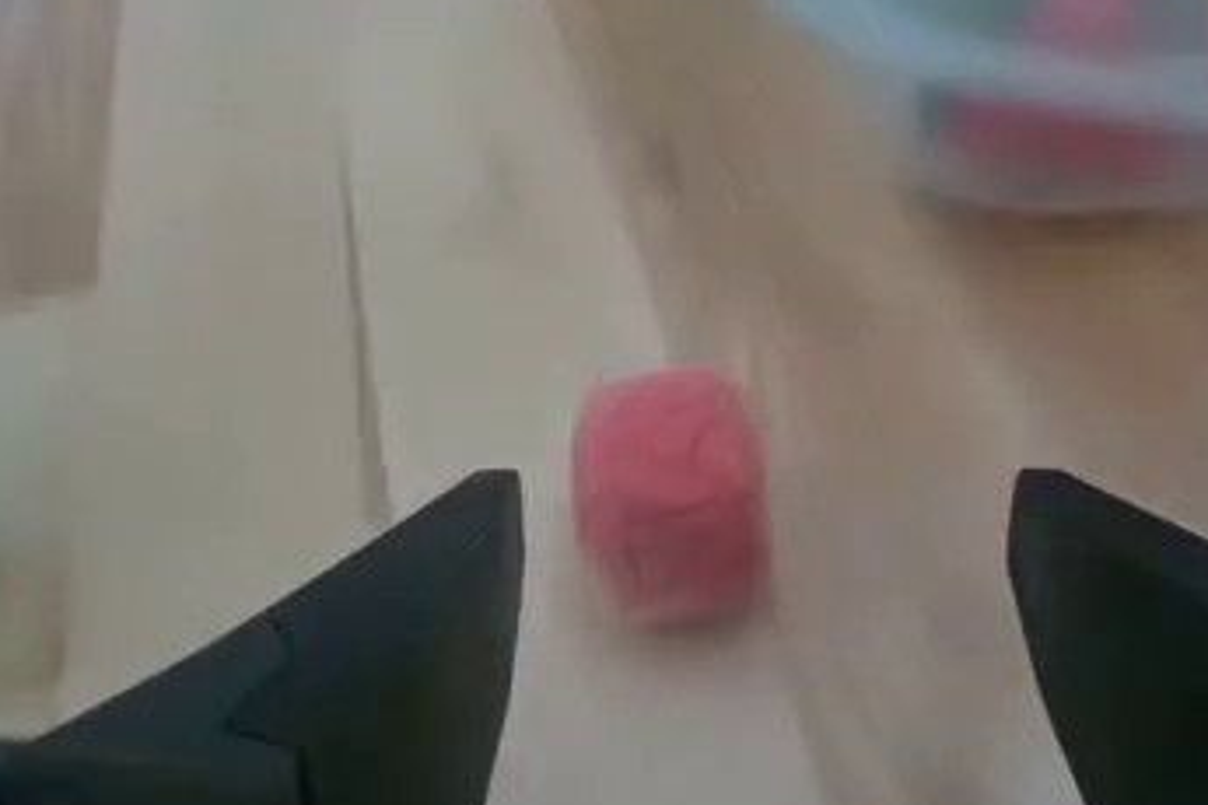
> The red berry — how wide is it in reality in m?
0.021 meters
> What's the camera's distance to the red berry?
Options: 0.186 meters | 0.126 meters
0.126 meters
